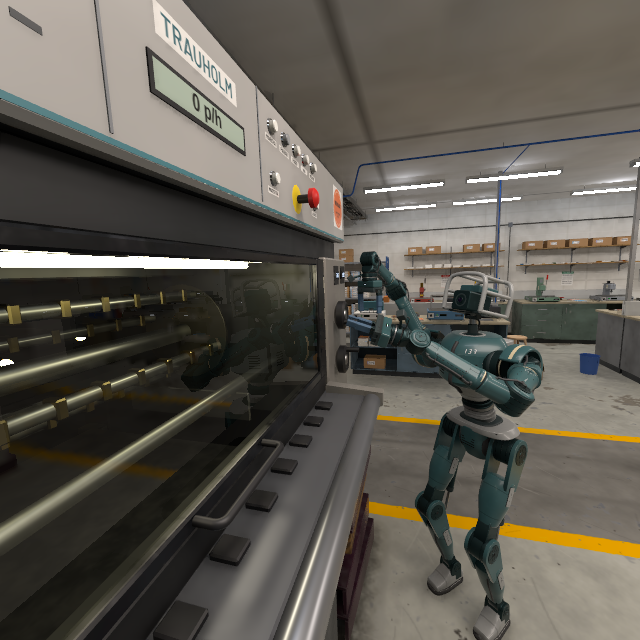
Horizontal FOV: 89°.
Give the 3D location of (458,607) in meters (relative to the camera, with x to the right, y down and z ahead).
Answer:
(0.658, 1.366, 1.543)

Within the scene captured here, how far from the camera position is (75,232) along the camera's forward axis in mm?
243

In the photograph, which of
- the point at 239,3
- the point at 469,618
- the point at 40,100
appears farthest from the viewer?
the point at 239,3

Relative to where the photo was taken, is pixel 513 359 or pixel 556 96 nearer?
pixel 513 359

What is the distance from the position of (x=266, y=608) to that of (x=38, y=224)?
41.3 centimetres

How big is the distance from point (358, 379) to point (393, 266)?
13.032 ft

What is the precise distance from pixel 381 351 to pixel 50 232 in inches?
216.76

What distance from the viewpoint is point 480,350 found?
125.4 cm

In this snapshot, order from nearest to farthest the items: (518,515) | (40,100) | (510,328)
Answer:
(40,100) < (518,515) < (510,328)

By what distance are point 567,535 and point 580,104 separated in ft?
11.090

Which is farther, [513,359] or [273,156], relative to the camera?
[513,359]

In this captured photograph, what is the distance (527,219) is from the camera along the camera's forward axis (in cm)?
703.3

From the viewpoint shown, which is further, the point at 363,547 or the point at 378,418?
the point at 378,418

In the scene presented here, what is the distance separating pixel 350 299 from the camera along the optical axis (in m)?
8.341

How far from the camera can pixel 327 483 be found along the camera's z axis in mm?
533

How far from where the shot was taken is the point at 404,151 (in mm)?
3807

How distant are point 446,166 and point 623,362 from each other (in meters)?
3.726

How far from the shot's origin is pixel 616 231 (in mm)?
6643

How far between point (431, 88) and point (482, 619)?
3.285 m

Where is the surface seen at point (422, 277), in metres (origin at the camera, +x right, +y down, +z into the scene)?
(2.458, -1.019, 7.789)

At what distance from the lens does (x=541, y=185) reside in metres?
5.649

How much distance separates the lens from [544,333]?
6.649 meters

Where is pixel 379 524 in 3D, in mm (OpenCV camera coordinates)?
(378, 1300, 2065)
